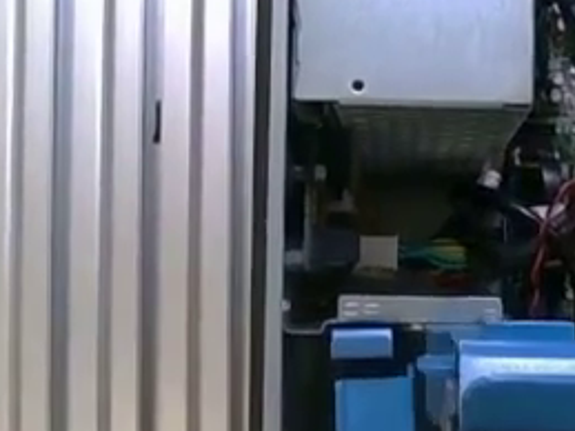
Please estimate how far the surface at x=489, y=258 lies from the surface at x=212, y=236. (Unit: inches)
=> approx 5.4in
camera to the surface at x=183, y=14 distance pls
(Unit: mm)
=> Close to 412mm.
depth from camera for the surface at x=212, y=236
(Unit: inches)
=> The surface at x=212, y=236 sits about 15.8in away.
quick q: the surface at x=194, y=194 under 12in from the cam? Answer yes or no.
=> No
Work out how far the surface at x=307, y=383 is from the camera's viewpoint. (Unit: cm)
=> Estimated at 24.8cm.
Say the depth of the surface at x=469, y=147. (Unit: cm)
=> Close to 28.7cm.
